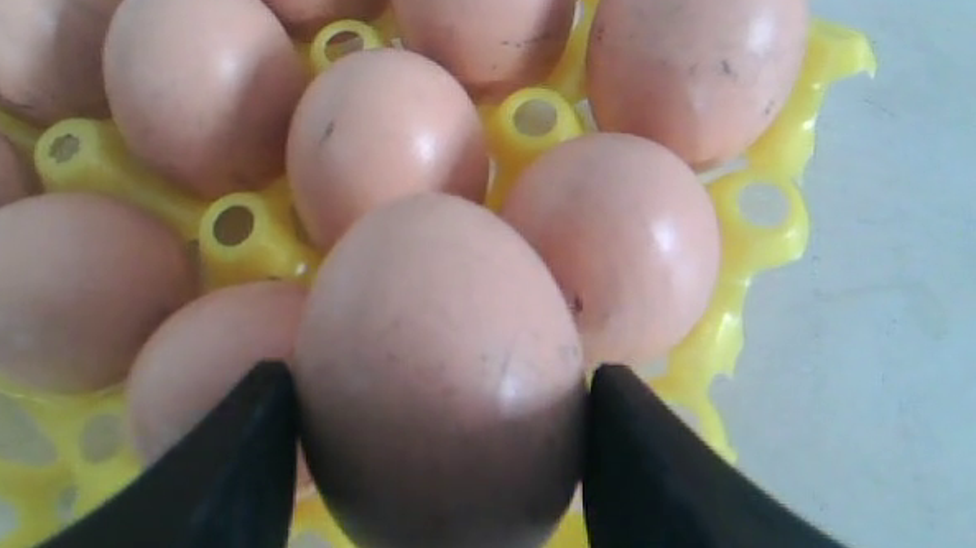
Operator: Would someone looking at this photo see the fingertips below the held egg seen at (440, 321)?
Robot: yes
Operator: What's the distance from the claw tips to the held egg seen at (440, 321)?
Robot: ~26 mm
